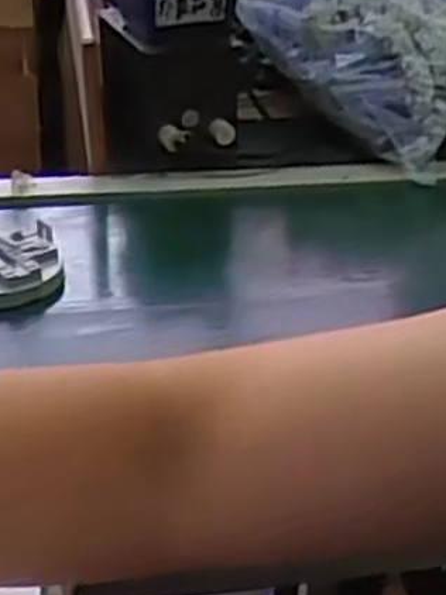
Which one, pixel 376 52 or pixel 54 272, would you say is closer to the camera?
pixel 54 272

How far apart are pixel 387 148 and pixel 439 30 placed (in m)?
0.137

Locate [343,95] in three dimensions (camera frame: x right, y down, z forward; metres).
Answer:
(0.123, -0.206, 0.989)

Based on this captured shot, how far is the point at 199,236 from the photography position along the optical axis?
3.076 ft

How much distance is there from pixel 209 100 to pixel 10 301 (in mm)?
392

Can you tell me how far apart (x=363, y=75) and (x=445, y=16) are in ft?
0.366

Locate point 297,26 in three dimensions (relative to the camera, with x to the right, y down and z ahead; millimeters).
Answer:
(78, -284, 1018)

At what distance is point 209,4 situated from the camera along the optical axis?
93.6cm

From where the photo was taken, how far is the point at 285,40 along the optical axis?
3.407 ft

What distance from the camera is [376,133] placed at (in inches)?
38.32

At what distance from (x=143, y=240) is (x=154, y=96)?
163 mm

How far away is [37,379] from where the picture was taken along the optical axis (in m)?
0.389

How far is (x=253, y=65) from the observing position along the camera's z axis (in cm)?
116.0

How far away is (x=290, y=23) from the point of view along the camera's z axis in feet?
3.376

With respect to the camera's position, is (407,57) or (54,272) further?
(407,57)

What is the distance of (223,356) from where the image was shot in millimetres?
395

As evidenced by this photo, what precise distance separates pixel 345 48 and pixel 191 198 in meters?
0.231

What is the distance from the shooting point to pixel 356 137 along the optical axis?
984mm

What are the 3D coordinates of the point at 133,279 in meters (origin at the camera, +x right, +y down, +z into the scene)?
(-0.086, -0.017, 0.930)

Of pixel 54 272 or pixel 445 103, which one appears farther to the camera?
pixel 445 103

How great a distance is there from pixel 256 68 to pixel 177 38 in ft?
0.776
